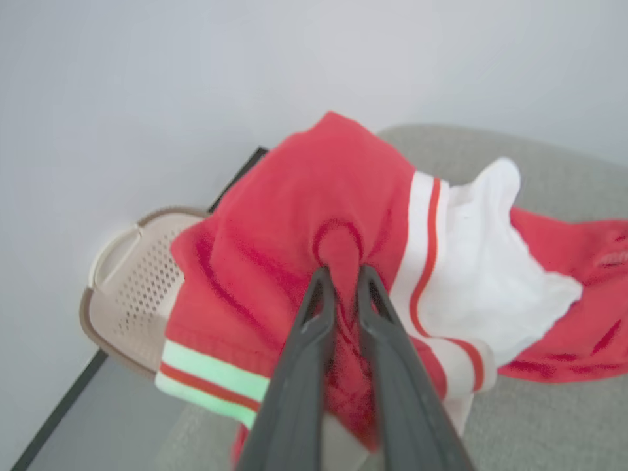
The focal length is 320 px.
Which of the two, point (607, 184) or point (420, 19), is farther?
point (420, 19)

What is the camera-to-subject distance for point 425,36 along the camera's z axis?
1.145 ft

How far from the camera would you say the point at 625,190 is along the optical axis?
0.238m

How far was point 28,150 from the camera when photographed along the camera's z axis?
436 mm

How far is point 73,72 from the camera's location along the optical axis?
0.426 m

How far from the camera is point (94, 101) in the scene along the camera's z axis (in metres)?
0.461

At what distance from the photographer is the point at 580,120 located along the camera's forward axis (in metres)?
0.320

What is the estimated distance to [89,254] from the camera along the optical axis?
1.786 ft

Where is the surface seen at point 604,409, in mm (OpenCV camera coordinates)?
(162, 99, 159)

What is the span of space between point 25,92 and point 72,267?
0.851 ft

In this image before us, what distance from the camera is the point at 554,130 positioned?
348mm

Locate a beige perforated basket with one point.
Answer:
(133,282)

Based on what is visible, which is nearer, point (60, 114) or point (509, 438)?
point (509, 438)

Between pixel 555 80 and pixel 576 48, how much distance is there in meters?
0.038

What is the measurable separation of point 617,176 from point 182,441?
1.280 feet

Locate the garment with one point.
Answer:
(296, 216)

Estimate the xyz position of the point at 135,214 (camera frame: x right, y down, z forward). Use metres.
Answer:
(-0.308, -0.038, 0.588)

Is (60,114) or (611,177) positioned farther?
(60,114)

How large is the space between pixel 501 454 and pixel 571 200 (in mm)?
201
